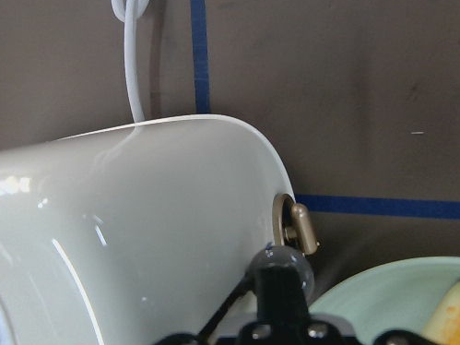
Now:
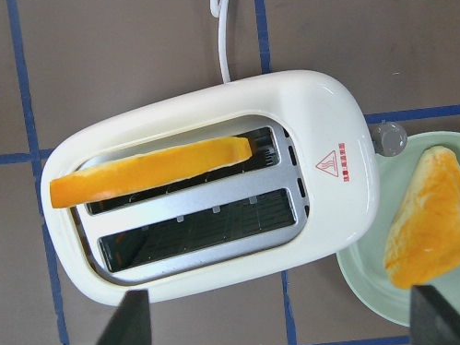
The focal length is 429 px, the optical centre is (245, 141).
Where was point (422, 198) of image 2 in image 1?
out of view
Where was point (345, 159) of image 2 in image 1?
out of view
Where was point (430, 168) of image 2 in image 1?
[453, 326]
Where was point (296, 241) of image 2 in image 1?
out of view
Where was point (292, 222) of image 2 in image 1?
out of view
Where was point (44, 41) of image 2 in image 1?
out of view
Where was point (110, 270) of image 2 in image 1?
out of view
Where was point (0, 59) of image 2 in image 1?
out of view
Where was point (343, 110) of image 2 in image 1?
[94, 274]
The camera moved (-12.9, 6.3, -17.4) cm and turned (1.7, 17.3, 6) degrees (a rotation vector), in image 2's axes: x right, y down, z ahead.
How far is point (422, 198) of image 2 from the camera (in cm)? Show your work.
Same point in image 1: out of view, so can't triangulate
Depth ≈ 39.7 cm
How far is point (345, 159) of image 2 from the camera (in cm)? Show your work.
Same point in image 1: out of view, so can't triangulate
Depth ≈ 27.0 cm
